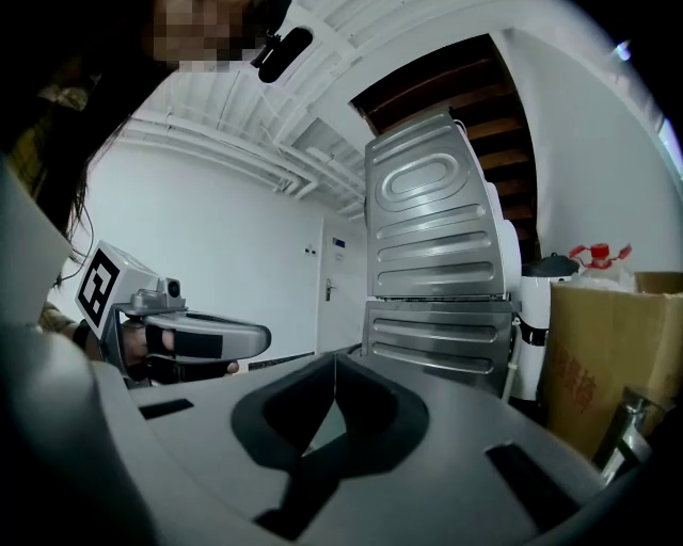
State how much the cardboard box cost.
Can't tell from the photo.
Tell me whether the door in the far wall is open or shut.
The door in the far wall is shut.
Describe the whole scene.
This is a wide-angle view of a white-walled room with exposed pipes and beams on the ceiling. Tall, silvery ribbed metal panels stand near the middle, with a cardboard box to the right. On the left, a person holds a gripper device with a black-and-white square marker on it.
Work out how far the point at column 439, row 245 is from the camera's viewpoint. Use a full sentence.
From where the picture was taken, the point at column 439, row 245 is about 0.46 m away.
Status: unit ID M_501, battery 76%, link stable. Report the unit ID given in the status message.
M_501
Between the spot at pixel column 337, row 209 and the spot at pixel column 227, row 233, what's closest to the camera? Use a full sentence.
Looking at the spot at pixel column 337, row 209 and the spot at pixel column 227, row 233, what sits nearer the lens is the spot at pixel column 227, row 233.
